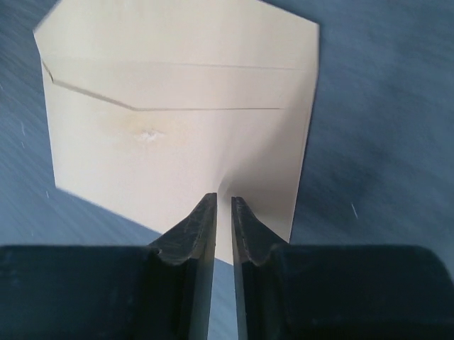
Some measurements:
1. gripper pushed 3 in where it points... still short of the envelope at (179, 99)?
No.
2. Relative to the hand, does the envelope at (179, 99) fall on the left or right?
Left.
